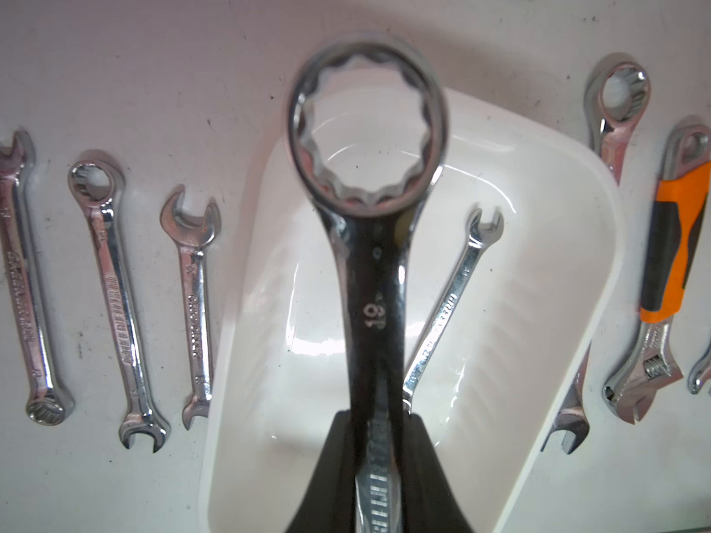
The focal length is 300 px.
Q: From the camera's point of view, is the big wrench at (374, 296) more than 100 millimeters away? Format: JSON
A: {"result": false}
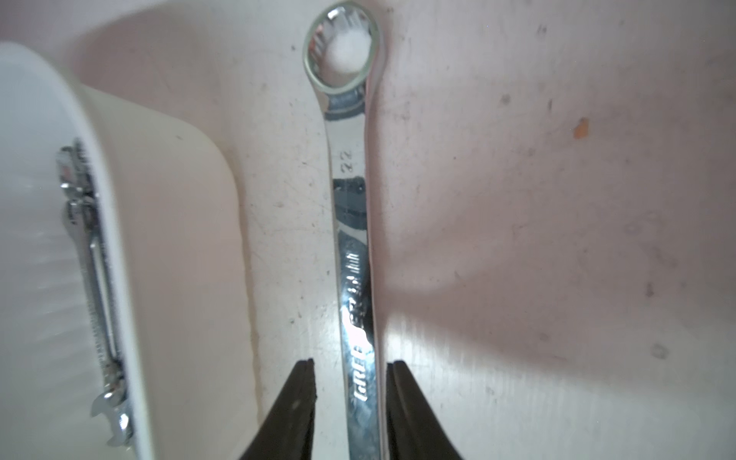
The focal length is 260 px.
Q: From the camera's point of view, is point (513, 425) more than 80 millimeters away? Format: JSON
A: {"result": true}
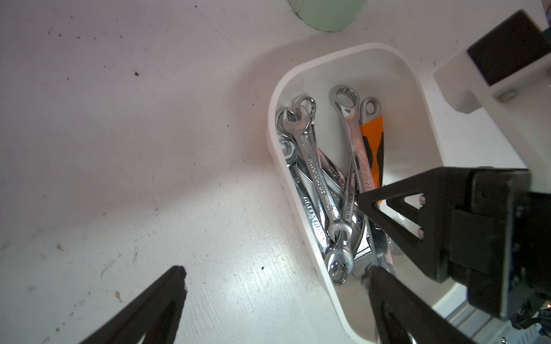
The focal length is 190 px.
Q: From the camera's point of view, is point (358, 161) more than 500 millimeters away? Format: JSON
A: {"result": false}
